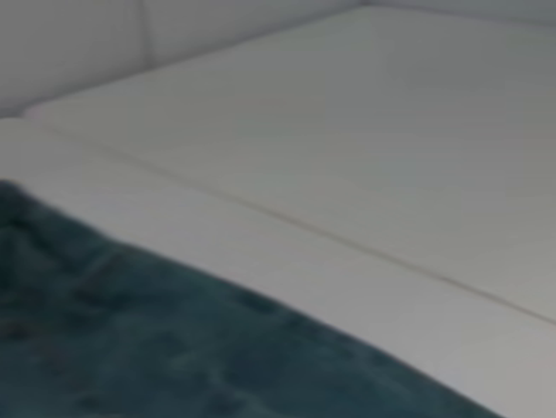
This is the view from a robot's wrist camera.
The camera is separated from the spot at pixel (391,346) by 464 millimeters.
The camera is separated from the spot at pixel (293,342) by 460 millimeters.
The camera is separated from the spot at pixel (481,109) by 793 millimeters.
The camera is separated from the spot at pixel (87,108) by 877 millimeters.
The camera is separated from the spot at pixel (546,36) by 1003 millimeters.
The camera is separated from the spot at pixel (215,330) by 473 millimeters.
